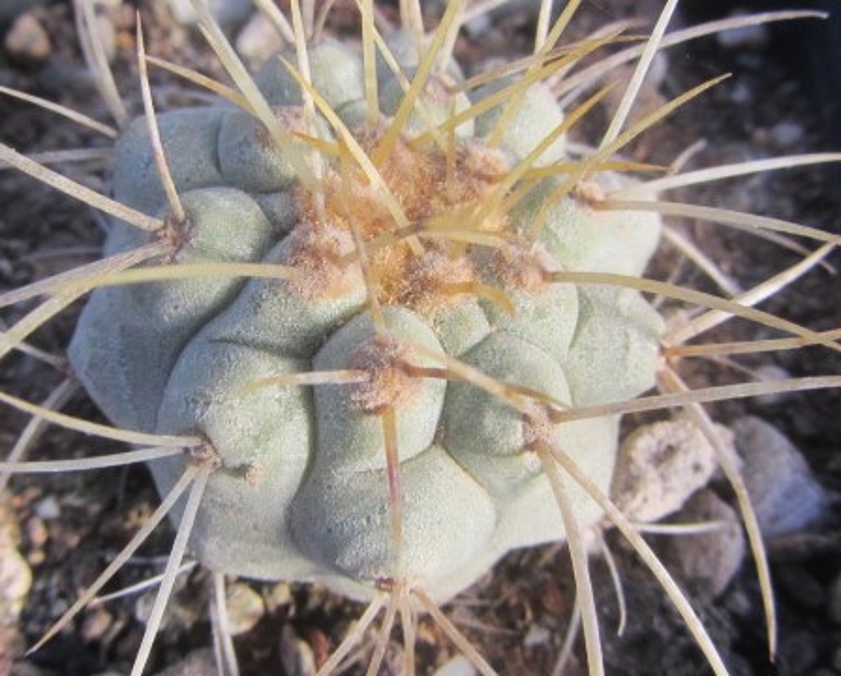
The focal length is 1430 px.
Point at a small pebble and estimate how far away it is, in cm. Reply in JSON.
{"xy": [778, 479], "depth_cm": 16.1}
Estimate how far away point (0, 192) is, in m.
0.18
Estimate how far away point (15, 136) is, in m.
0.19
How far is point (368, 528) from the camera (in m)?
0.12
